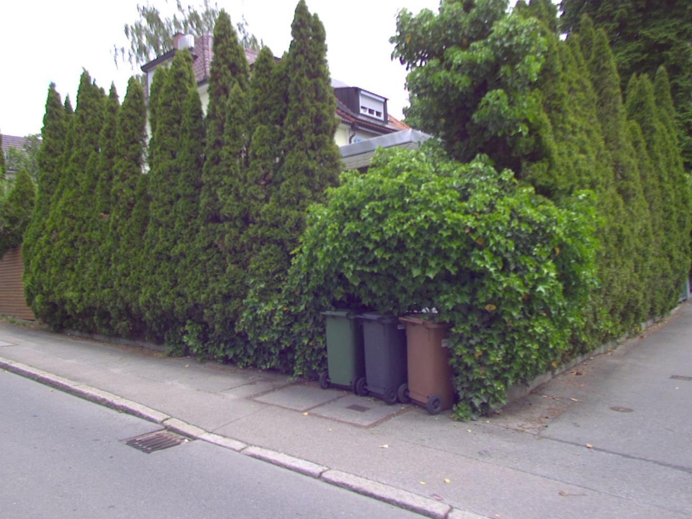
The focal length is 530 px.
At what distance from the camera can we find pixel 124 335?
9020 millimetres

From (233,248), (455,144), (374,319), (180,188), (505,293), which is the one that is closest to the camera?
(505,293)

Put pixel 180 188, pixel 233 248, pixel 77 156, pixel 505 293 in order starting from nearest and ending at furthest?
pixel 505 293 < pixel 233 248 < pixel 180 188 < pixel 77 156

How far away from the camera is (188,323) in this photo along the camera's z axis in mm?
7612

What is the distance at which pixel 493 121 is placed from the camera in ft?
17.8

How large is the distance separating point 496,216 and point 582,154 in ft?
6.44

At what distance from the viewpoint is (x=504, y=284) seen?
483 centimetres

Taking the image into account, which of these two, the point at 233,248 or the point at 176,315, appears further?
the point at 176,315

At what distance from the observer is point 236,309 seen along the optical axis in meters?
6.86

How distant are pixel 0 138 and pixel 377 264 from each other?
19526 mm

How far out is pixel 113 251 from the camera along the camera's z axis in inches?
346

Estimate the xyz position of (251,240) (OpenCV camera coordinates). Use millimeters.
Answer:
(-1228, -242, 6737)

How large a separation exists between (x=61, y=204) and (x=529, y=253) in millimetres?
8924

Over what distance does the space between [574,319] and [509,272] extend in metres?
1.13

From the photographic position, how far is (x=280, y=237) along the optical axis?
21.0 feet

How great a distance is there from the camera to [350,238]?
17.5ft

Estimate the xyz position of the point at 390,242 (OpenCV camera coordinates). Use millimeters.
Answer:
(428, -165, 5177)

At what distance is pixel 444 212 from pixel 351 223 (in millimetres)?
1084

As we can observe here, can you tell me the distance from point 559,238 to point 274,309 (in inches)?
127

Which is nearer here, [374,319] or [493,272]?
[493,272]

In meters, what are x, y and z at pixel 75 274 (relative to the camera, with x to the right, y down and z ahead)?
(-5.17, 0.29, 9.63)

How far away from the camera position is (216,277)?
721cm

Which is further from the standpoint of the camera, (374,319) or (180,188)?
(180,188)
